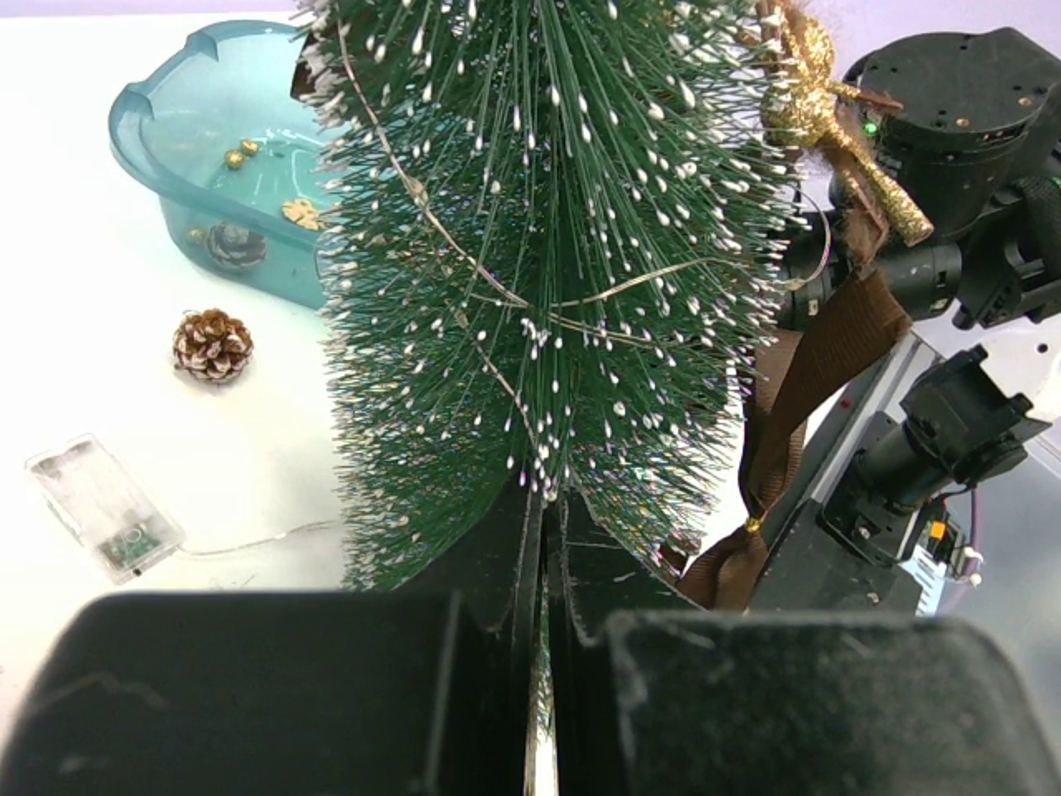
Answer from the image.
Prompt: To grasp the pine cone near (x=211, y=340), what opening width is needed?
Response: about 42 millimetres

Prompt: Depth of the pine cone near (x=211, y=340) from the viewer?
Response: about 378 millimetres

